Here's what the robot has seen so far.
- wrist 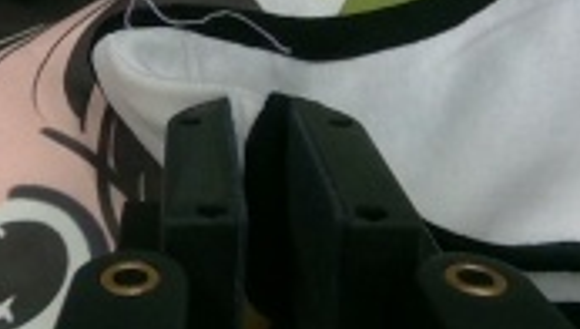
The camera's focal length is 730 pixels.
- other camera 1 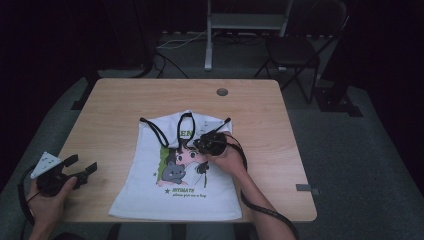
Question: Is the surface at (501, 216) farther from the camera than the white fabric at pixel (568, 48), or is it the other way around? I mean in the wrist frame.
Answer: The white fabric at pixel (568, 48).

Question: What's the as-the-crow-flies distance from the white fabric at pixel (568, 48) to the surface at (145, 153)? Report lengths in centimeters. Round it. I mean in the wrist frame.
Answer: Approx. 7 centimeters.

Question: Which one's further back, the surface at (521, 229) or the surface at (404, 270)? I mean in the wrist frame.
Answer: The surface at (521, 229).

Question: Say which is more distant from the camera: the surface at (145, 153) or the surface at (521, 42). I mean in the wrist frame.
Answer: The surface at (521, 42).

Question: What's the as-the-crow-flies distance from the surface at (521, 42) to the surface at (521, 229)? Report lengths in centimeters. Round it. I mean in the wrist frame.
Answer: Approx. 4 centimeters.

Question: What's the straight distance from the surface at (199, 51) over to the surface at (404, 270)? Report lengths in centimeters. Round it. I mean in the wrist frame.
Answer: Approx. 5 centimeters.

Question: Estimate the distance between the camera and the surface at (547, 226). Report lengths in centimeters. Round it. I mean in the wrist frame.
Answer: Approx. 11 centimeters.

